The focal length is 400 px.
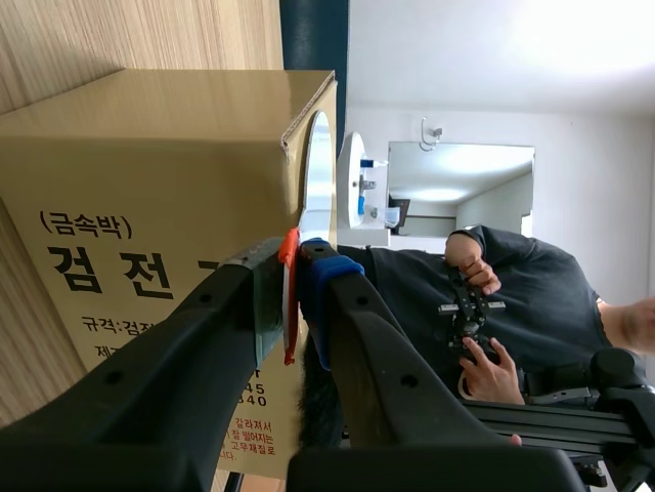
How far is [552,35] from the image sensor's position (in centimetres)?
176.4

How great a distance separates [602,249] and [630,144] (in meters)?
0.67

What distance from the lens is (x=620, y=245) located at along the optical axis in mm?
2429

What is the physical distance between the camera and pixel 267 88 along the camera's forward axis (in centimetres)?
15.5

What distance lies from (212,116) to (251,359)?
74 mm

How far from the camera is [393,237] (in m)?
2.73

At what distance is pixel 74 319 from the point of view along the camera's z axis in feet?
0.49

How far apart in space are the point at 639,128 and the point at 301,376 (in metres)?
3.06

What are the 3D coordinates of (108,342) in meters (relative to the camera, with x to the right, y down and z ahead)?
(-0.088, 0.039, 0.155)

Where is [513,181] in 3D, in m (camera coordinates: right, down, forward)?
(1.206, -0.414, 2.683)

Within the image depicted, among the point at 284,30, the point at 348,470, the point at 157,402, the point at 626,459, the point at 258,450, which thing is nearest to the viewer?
the point at 348,470

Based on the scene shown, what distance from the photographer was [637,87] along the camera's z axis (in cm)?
213.6

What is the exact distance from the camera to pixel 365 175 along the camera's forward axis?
256.7 cm

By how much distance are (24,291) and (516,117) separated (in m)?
2.82

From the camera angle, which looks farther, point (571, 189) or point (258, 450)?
point (571, 189)

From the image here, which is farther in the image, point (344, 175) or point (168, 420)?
point (344, 175)

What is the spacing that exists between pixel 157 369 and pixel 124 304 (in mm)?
92

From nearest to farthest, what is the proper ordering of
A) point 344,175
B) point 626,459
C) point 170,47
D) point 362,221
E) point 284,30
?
point 170,47 < point 284,30 < point 626,459 < point 344,175 < point 362,221

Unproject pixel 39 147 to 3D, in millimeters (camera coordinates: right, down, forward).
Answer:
(-84, -27, 113)

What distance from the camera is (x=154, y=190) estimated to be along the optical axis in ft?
0.38

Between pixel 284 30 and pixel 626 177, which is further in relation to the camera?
pixel 626 177

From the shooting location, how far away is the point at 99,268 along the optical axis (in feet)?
0.44

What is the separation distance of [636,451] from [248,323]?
92.2cm
